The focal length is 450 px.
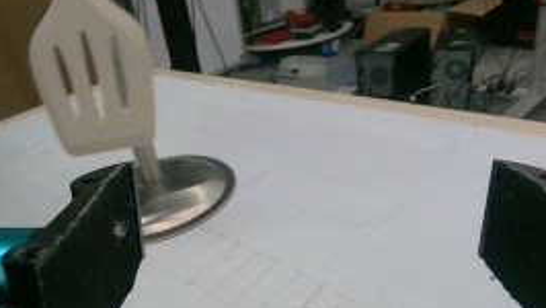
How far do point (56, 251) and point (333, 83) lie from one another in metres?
2.669

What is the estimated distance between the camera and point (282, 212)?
0.361 meters

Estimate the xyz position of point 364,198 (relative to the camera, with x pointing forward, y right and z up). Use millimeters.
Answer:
(363, 74, -36)

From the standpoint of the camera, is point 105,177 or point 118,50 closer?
point 105,177

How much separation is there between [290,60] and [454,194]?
9.551 feet

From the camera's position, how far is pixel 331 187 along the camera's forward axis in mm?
385

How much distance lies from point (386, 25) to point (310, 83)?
58.5cm

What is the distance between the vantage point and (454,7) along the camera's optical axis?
2592 mm

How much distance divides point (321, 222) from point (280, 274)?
0.061 meters

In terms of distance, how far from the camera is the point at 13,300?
0.062 meters

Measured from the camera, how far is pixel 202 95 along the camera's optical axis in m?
0.656

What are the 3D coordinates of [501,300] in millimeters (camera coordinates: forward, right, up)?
(254, 131, -84)

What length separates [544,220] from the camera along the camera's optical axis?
80mm

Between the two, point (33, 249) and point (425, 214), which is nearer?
point (33, 249)

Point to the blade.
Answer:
(91,79)

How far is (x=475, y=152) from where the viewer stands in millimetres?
403

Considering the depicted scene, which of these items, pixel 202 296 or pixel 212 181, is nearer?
pixel 202 296

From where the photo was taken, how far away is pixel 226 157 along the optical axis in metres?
0.464
